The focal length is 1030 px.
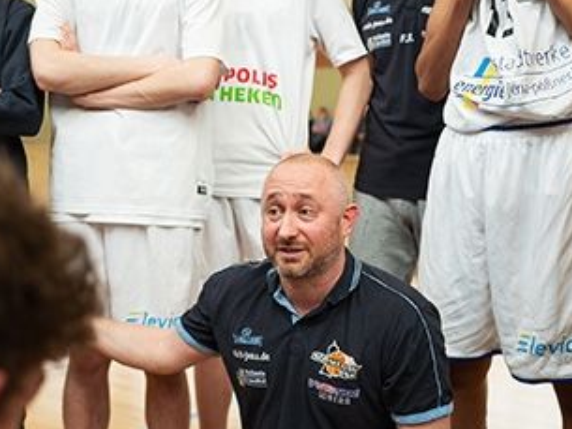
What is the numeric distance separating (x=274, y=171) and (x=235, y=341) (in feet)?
1.43

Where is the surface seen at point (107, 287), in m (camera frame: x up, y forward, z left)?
(-0.22, 3.03, 0.53)

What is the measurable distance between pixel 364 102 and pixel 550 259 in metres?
1.04

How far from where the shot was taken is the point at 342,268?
8.25ft

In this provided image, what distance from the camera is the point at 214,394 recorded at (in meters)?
3.42

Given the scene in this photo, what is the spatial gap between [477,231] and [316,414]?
2.58ft

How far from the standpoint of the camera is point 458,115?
2.97 m

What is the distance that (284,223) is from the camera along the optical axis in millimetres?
2465

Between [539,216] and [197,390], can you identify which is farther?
[197,390]

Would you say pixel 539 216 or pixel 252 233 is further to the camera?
pixel 252 233

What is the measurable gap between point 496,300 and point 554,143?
1.51 feet

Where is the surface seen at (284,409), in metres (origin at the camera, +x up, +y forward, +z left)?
(-0.47, 2.47, 0.00)

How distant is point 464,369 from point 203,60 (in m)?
1.20

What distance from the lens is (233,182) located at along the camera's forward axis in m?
3.42

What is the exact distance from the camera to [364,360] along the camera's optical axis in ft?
7.88

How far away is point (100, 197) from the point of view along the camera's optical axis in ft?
9.87

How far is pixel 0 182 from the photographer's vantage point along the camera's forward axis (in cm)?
95

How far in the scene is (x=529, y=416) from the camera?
448 centimetres

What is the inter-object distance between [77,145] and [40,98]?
0.22 metres

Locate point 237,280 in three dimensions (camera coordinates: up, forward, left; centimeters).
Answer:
(-17, 263, 12)
